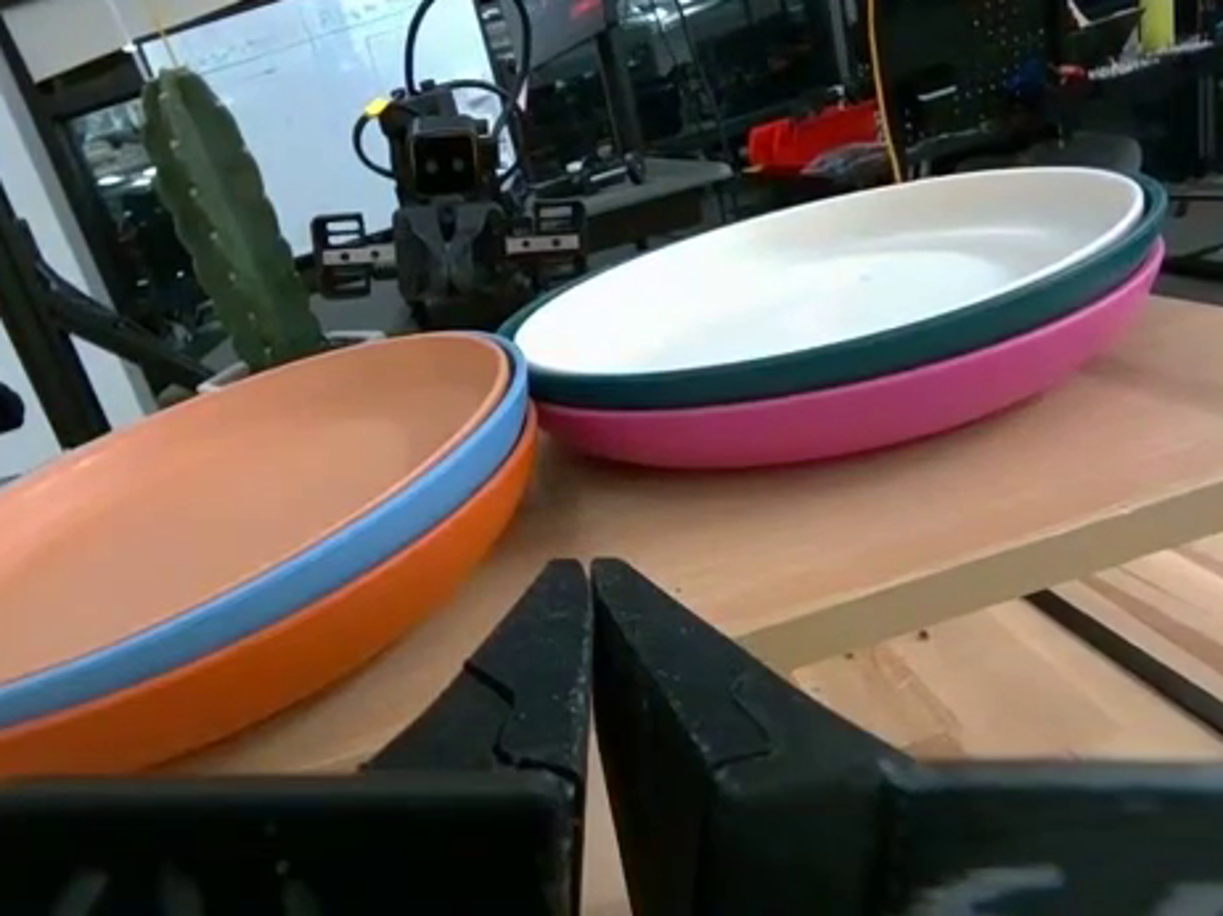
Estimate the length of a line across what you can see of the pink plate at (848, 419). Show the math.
Real size ≈ 13.5 cm
Opposite edges: (599, 455), (1137, 314)
Size in pixels = √((1137 − 599)² + (455 − 314)²) = 556 px
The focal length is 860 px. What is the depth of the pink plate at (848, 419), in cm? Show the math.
Distance = focal length × real size / size in pixels = 860 × 13.5 / 556 = 20.9 cm
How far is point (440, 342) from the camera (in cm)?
28.3
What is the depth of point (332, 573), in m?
0.16
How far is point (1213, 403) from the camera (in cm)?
19.6
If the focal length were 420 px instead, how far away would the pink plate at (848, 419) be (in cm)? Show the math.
Distance = focal length × real size / size in pixels = 420 × 13.5 / 556 = 10.2 cm
